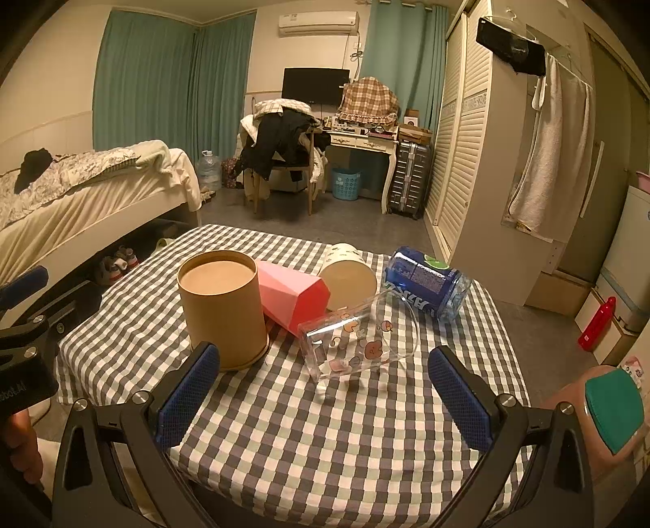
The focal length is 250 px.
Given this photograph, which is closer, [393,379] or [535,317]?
[393,379]

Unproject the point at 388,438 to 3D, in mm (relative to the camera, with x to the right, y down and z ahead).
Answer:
(53, 138, 171)

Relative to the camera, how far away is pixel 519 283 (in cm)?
114.2

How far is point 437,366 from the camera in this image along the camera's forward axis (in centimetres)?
9.5

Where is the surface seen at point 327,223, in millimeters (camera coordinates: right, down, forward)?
(17, -396, 1960)

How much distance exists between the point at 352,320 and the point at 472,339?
7.51 inches

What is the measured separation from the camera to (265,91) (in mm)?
2339

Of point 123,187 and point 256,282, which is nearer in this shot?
point 256,282

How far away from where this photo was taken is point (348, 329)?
0.20 meters

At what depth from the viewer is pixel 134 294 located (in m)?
0.28

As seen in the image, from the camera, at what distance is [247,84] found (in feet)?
7.74

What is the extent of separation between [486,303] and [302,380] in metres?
0.32

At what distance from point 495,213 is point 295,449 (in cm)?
129.5

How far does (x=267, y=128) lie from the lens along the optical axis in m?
1.41

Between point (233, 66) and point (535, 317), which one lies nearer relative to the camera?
point (535, 317)

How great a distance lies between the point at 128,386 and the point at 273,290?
0.18 meters

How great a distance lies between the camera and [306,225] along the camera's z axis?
74.07 inches

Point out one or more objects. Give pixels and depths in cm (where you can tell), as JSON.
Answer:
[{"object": "clear glass cup", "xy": [358, 337]}, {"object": "pink cup", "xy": [293, 297], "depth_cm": 23.1}, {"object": "blue cup", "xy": [427, 284], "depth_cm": 28.9}, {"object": "white paper cup", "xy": [349, 276], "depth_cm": 28.3}]
